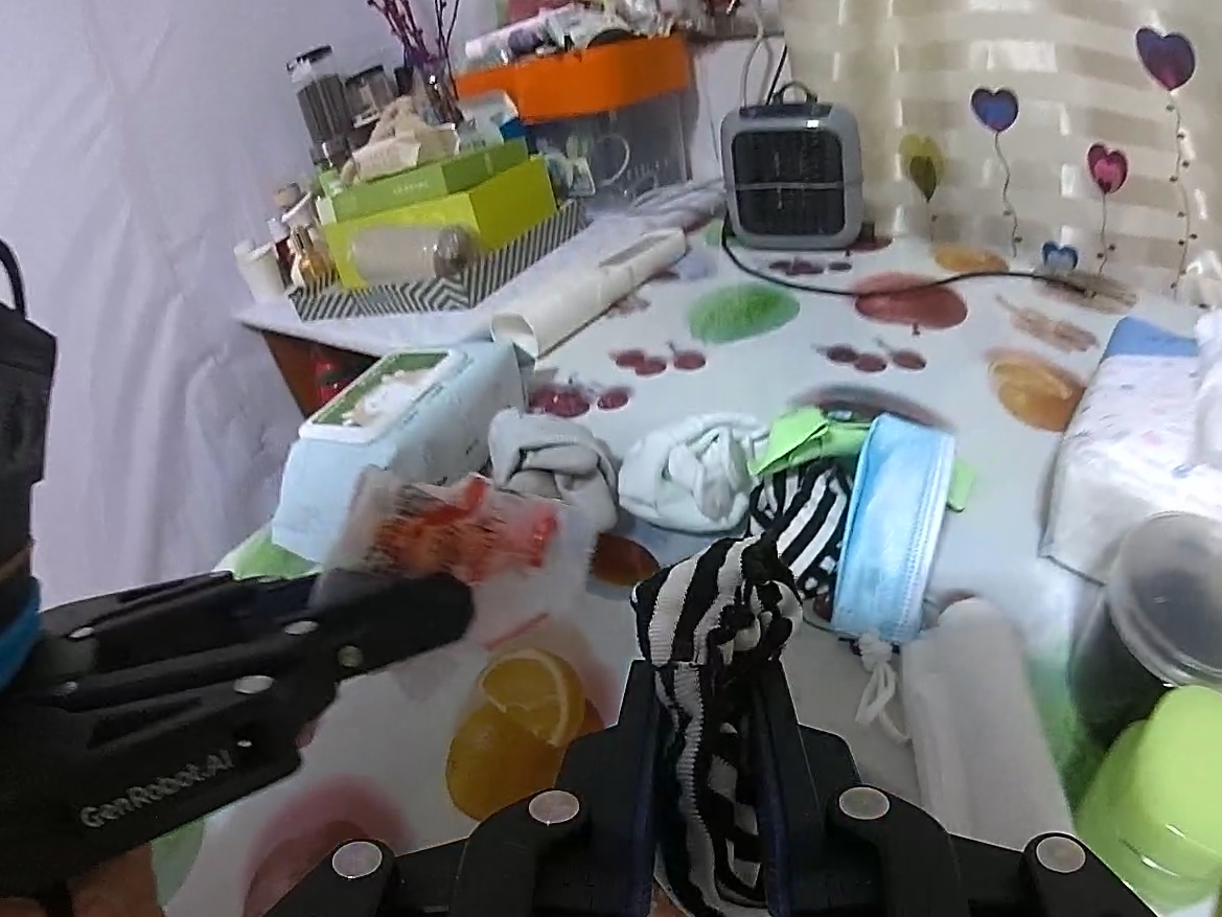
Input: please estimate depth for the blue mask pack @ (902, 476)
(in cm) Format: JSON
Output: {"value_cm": 22.7}
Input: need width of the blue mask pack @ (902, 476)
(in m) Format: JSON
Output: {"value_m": 0.033}
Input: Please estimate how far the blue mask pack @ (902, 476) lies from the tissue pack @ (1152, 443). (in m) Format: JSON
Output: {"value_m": 0.099}
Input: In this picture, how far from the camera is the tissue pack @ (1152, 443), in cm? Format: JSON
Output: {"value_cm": 19.2}
